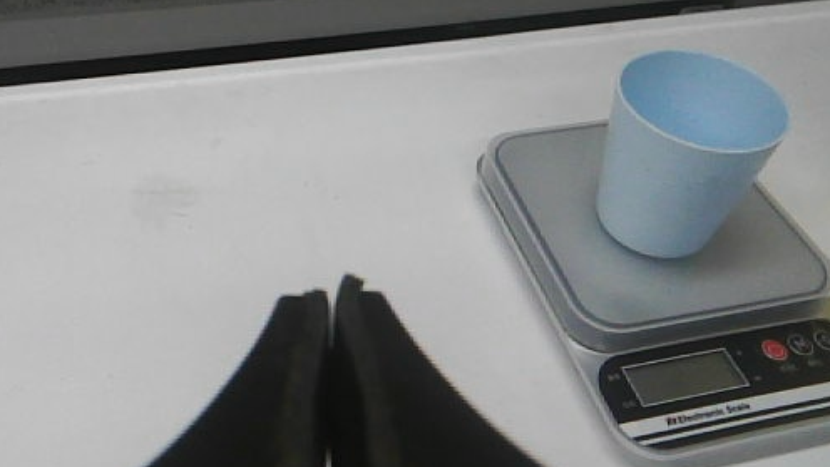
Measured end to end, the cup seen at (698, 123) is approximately 9.9 centimetres.
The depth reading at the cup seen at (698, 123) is 40.7 centimetres.
